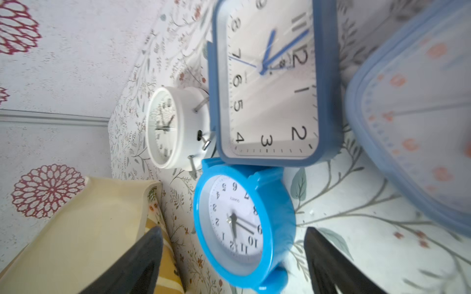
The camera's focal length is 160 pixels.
am i left of the rounded-square alarm clock seen at (275, 105)
True or false? true
Quick check: fingertips to the rounded-square alarm clock seen at (275, 105), along the approach axis, how far (centimeters)? 6.7 centimeters
How much further along its pointing direction must the tool tip go to reach the level of the bright blue twin-bell clock seen at (244, 211) (centimeters)? 5.3 centimeters
Which way, and how far, should the hand shift sideways to be centered on the bright blue twin-bell clock seen at (244, 211) (centimeters)? right by 1.0 centimeters
